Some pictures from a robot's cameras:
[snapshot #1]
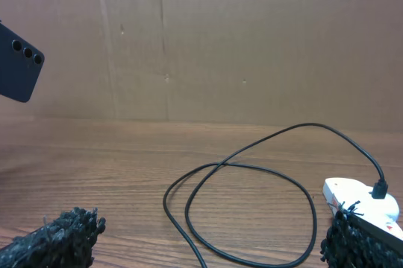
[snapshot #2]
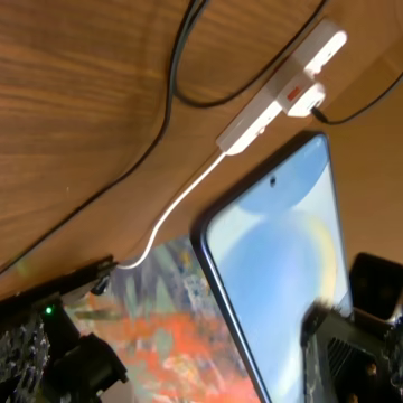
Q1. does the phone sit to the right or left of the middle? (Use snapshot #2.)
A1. right

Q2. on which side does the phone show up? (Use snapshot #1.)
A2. left

